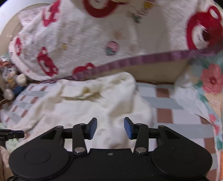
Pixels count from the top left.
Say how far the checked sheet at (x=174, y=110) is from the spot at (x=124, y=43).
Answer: roughly 36.4 cm
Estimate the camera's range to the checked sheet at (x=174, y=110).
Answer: Close to 37.2 cm.
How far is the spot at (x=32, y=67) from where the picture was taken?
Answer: Somewhere near 73.7 cm.
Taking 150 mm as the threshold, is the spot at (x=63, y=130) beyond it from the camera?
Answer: no
